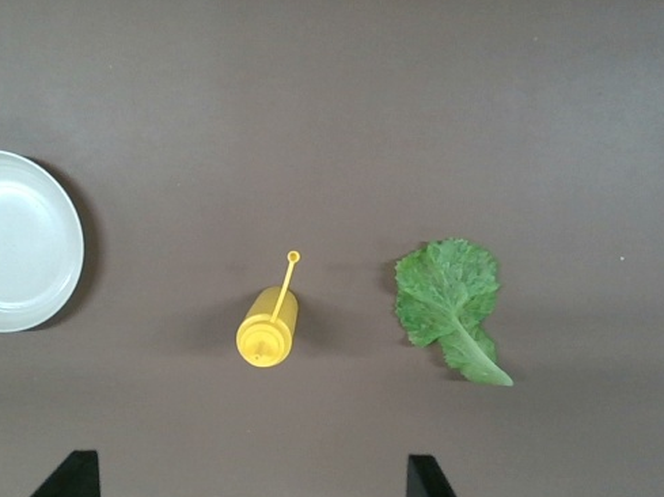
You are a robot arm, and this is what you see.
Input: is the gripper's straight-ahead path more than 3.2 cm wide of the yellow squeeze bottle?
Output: nope
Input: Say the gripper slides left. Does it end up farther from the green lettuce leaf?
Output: yep
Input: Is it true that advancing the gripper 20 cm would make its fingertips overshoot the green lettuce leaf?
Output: nope
